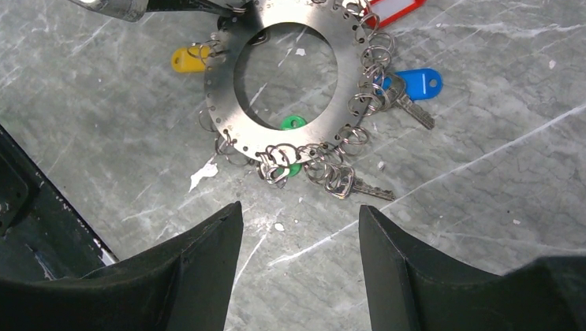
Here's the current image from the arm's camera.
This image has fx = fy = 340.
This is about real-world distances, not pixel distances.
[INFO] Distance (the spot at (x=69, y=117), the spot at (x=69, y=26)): 9.4 cm.
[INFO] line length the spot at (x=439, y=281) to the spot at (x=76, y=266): 38.4 cm.
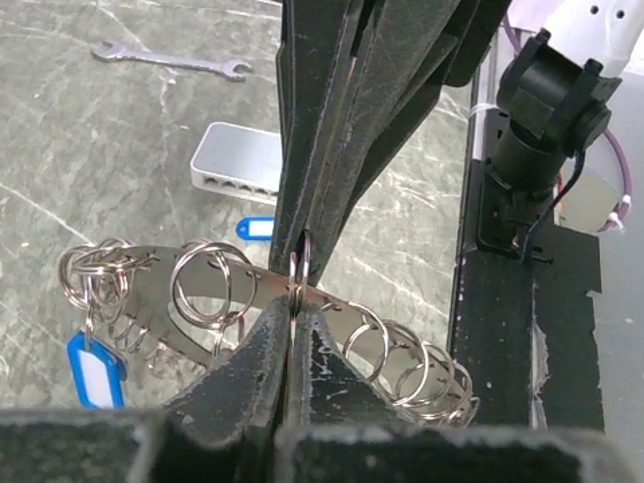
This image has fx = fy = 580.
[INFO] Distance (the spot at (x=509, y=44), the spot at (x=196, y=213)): 47.1 cm.
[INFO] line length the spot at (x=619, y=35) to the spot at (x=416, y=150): 21.6 cm.
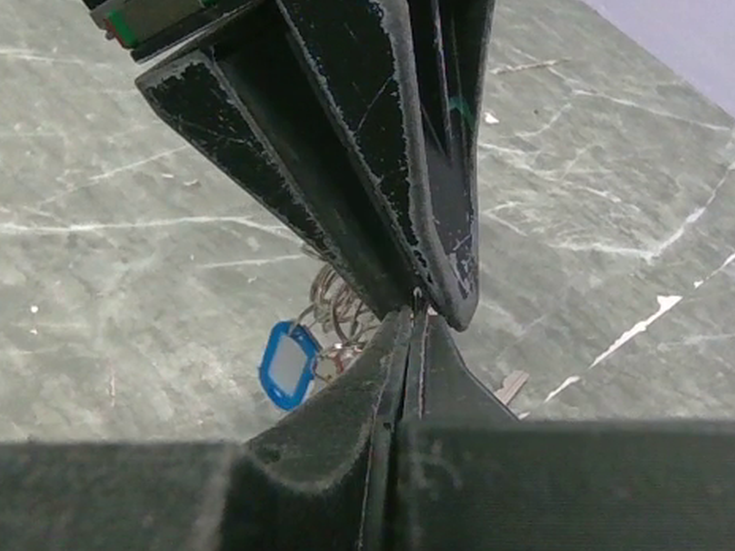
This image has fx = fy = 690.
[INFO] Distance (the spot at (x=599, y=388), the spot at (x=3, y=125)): 32.5 cm.
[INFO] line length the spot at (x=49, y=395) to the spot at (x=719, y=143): 53.0 cm.
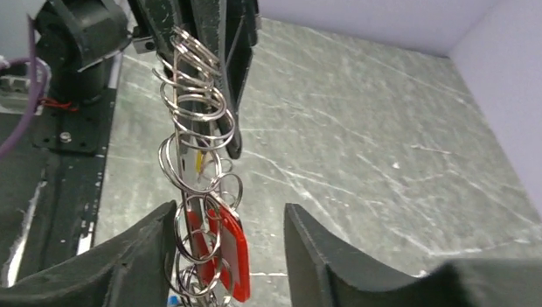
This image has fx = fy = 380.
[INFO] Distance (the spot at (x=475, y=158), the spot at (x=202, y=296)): 69.3 cm.
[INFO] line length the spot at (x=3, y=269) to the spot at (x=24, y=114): 17.1 cm.
